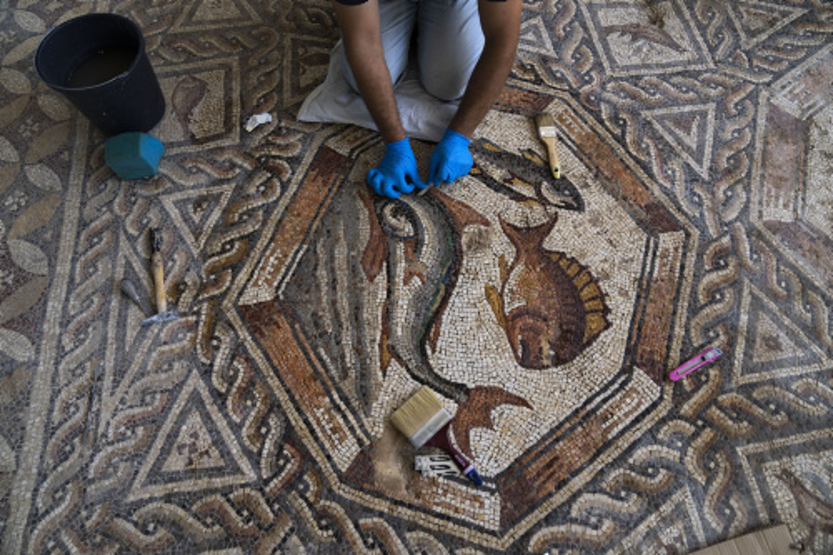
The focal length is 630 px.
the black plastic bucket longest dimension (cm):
37
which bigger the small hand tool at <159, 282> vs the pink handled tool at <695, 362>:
small hand tool
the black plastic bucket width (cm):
26
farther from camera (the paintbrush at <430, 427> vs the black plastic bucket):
black plastic bucket
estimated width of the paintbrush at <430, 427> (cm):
10
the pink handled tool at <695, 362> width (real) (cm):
3
